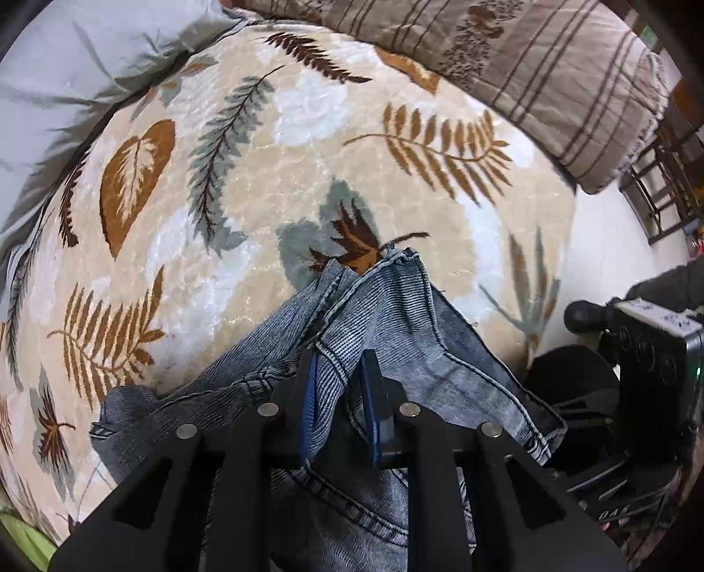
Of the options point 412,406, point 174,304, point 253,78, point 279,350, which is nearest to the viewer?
point 412,406

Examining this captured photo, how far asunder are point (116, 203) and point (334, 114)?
0.810 ft

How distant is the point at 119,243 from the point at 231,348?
0.16 metres

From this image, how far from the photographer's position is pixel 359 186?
209 mm

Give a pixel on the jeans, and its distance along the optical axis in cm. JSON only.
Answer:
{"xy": [396, 335], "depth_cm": 14.1}

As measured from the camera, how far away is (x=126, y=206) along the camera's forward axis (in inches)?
8.12

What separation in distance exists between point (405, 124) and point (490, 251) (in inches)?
5.81

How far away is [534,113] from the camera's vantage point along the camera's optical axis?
20.9cm

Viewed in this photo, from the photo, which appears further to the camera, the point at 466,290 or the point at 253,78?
the point at 253,78

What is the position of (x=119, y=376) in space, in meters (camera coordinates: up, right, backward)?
(-0.075, -0.186, -0.165)

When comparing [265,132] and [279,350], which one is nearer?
[279,350]

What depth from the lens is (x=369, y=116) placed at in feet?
0.76

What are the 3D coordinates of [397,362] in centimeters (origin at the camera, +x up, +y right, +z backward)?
(-3.9, 3.2, -13.9)

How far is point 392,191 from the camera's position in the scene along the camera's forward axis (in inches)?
8.18

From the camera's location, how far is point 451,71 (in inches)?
9.62

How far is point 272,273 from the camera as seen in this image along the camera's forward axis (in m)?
0.19

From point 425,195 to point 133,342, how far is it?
0.27 m

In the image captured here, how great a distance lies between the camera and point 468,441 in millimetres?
63
